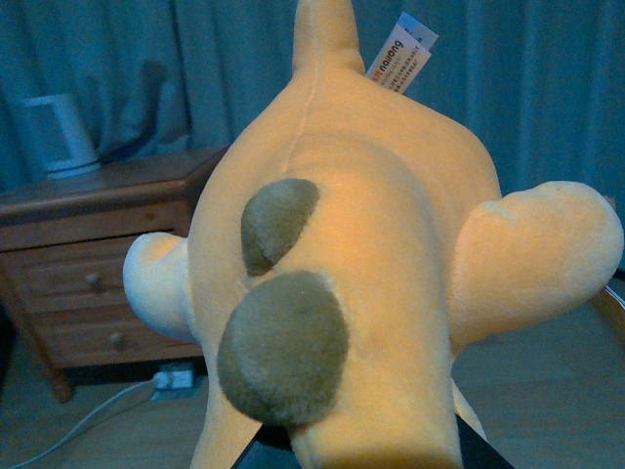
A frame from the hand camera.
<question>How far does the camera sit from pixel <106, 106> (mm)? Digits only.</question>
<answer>990</answer>
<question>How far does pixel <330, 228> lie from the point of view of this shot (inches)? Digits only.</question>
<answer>2.7</answer>
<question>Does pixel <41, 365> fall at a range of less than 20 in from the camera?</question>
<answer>No</answer>
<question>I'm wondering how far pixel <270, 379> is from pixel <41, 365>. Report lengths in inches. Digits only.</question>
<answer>45.0</answer>
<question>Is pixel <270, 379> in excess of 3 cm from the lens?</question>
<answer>Yes</answer>
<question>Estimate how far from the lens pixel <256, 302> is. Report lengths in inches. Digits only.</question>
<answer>2.3</answer>
